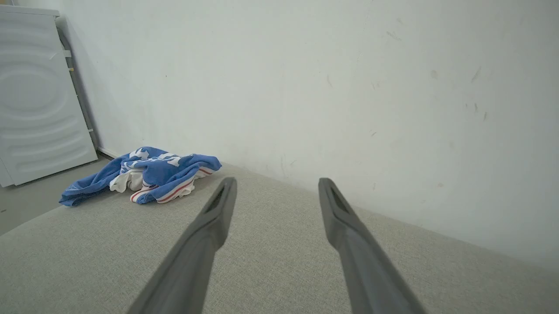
camera to the surface at x=116, y=41 distance pls
I need it in inches. Return JSON. Answer: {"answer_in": 37}
Does the camera see the surface at x=418, y=98 from a shorter distance than the surface at x=466, y=284? Return JSON. Answer: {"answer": false}
Depth to the surface at x=257, y=68, please. I need it in inches. Return JSON. Answer: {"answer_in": 24}
Can you tell how far the surface at x=277, y=11 is from the camera? I need it in inches. Return JSON. Answer: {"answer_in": 20}
Which is the more distant of the surface at x=263, y=143 and the surface at x=112, y=192? Return JSON. Answer: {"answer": "surface at x=263, y=143"}
I'd like to know the distance between the surface at x=116, y=41 and the surface at x=263, y=143. I need it in inches. Return JSON. Answer: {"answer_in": 34}
